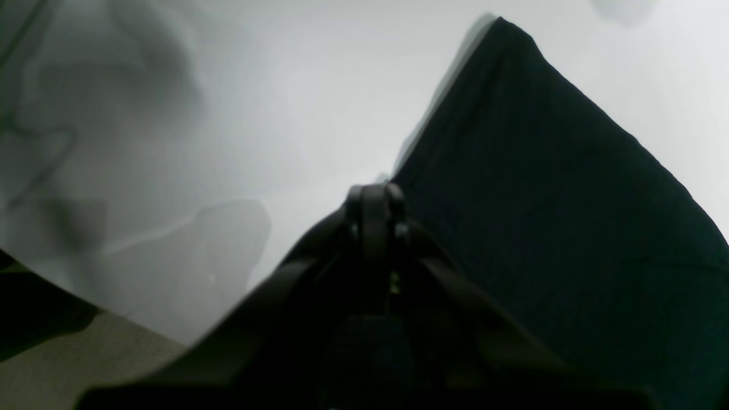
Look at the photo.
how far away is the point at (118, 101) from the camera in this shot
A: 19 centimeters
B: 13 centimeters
A
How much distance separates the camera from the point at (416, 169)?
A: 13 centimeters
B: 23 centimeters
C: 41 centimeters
B
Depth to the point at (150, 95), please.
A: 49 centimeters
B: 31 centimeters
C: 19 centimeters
C
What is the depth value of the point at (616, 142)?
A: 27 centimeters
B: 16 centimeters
A
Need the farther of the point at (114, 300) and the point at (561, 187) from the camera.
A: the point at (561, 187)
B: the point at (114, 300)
A
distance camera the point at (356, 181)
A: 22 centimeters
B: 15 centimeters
A
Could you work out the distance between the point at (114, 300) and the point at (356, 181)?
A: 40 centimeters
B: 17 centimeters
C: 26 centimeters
B
